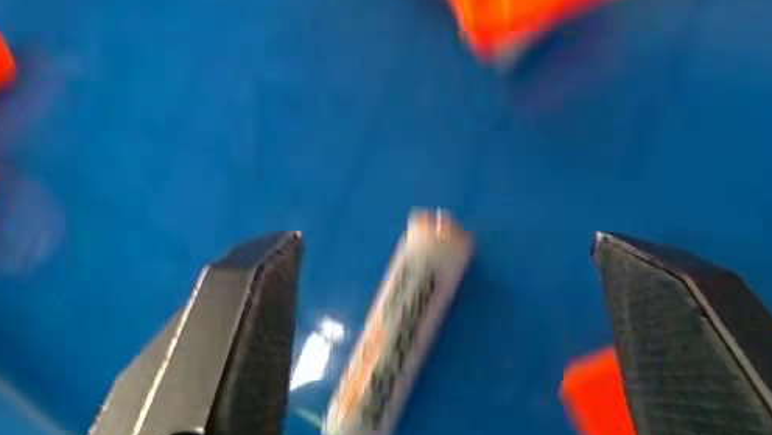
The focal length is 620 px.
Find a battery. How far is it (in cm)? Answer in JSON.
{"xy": [431, 259], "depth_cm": 12.8}
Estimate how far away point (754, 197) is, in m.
0.12
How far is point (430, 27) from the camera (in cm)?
15.6
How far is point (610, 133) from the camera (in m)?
0.14
